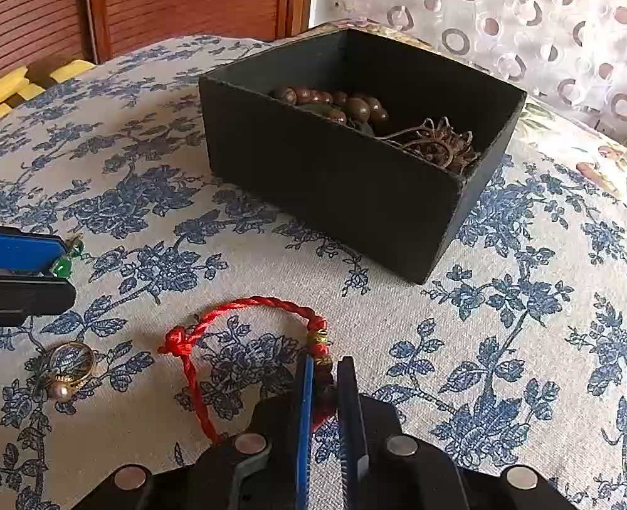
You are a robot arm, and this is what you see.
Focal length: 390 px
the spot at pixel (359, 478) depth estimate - 7cm
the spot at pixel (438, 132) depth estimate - 18cm
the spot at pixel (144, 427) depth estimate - 11cm
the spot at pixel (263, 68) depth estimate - 19cm
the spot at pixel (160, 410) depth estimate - 12cm
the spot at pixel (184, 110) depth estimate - 25cm
